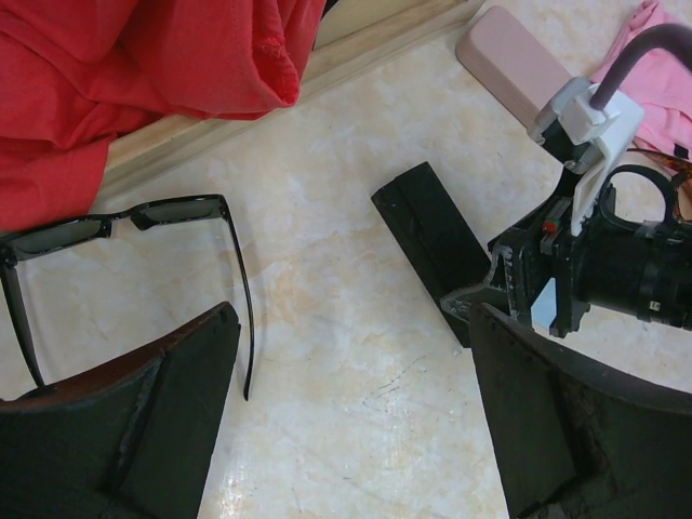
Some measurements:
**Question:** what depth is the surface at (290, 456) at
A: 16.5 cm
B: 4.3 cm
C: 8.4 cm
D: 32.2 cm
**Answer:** D: 32.2 cm

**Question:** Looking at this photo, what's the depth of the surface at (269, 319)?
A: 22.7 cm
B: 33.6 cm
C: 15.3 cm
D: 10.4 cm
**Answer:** B: 33.6 cm

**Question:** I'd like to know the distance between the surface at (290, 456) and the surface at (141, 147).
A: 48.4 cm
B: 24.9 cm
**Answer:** B: 24.9 cm

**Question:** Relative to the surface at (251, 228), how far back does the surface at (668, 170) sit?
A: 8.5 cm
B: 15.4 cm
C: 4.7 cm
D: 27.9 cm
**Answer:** B: 15.4 cm

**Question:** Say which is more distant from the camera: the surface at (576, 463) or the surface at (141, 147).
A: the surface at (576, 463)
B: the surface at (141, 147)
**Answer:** B: the surface at (141, 147)

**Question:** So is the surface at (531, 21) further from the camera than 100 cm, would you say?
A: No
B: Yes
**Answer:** A: No

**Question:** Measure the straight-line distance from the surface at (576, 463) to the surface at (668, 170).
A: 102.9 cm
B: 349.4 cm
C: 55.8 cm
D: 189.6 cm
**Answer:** C: 55.8 cm

